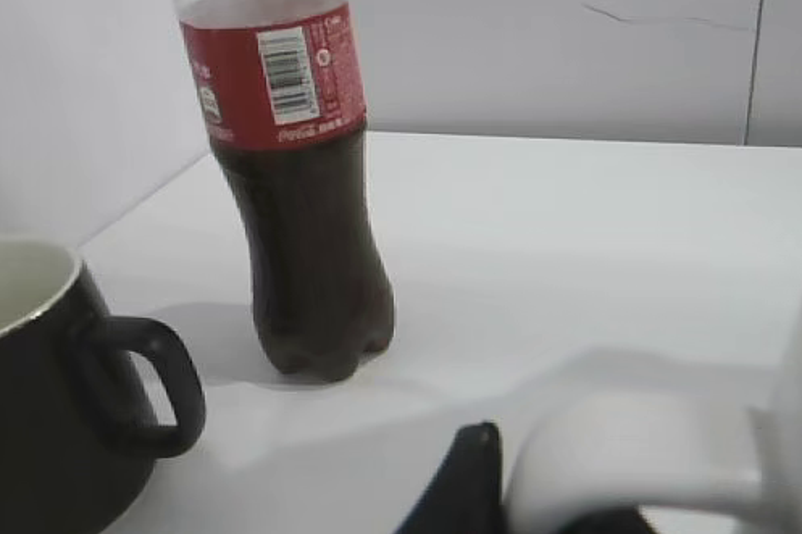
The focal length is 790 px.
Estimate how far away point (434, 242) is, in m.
0.460
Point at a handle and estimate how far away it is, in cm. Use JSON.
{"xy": [623, 450], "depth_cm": 8.5}
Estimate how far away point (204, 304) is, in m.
0.414
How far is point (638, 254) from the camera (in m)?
0.439
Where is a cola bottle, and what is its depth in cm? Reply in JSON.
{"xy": [262, 4], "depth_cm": 27.5}
